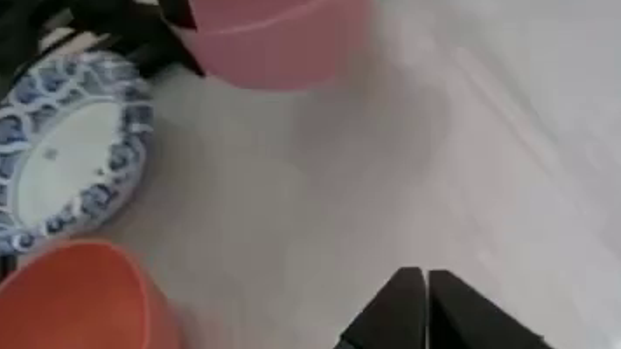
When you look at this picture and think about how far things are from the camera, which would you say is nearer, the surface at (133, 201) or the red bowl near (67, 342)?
red bowl near (67, 342)
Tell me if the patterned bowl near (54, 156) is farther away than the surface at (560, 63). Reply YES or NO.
YES
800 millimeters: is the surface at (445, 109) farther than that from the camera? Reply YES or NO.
NO
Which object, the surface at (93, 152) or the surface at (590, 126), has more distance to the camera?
surface at (93, 152)
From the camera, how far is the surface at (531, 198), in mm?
356
